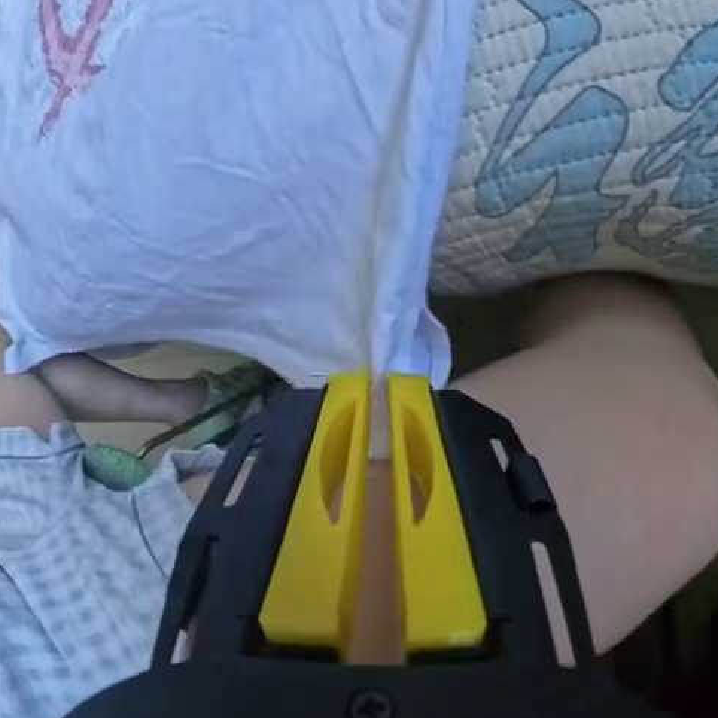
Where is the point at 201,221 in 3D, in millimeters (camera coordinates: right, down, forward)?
(-94, -83, 235)

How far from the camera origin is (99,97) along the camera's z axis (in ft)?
0.823

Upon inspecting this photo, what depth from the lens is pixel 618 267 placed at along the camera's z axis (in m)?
0.191

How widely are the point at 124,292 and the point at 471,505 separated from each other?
332 mm

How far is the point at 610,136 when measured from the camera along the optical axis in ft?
0.409

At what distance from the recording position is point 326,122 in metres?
0.173

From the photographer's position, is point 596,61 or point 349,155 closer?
point 596,61

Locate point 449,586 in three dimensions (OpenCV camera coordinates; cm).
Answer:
(1.5, 3.8, 6.2)

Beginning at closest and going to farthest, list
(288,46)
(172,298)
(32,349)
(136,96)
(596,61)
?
(596,61) → (288,46) → (136,96) → (172,298) → (32,349)

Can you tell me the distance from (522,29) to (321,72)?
88 mm

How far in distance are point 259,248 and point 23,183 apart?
34.8 cm

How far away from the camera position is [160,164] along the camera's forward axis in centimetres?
23.2

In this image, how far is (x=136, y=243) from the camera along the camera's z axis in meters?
0.272

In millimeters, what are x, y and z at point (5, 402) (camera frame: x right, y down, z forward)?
(-463, 48, 432)

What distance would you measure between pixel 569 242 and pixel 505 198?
0.129 ft

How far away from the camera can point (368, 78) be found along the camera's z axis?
0.511 ft

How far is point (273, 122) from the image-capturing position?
0.610 feet

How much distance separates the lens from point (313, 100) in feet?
0.565

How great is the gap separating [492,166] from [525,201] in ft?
0.069

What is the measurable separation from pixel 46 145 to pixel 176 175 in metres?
0.219

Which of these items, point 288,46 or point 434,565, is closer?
point 434,565

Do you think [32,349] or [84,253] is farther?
[32,349]

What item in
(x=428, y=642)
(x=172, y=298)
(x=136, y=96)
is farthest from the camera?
(x=172, y=298)
